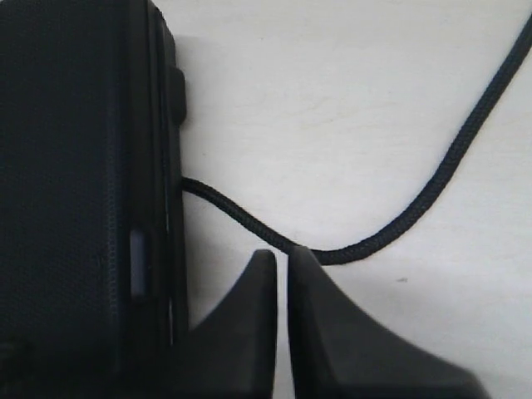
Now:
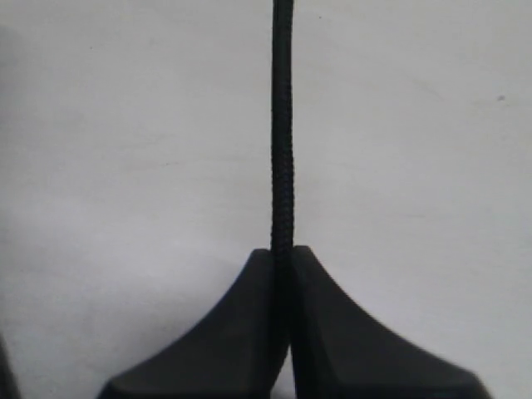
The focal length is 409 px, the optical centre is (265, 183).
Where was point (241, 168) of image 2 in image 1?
[381, 114]
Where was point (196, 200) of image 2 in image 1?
[347, 146]
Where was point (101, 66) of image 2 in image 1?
[260, 55]
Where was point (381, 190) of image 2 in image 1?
[518, 111]
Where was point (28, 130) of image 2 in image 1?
[221, 114]
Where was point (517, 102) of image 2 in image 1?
out of view
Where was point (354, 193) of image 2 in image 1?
[490, 118]
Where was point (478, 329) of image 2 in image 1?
out of view
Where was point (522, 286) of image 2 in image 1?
out of view
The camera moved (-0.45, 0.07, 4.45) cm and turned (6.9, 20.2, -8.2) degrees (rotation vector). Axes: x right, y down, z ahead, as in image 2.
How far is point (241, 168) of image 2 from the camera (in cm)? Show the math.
Same point in image 1: (381, 114)
Lens distortion: small
Corrected for the turn = (381, 114) rotated by (-6.9, -20.2, 8.2) degrees = (238, 172)
Shift in y = 172 - 168 = 4 px, too small to triangulate
Depth by eye ~ 16.6 cm
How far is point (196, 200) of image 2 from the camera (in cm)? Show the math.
Same point in image 1: (347, 146)
Lens distortion: small
Corrected for the turn = (347, 146) rotated by (-6.9, -20.2, 8.2) degrees = (202, 197)
Shift in x = 202 - 196 = 6 px, too small to triangulate
Depth by eye ~ 15.9 cm
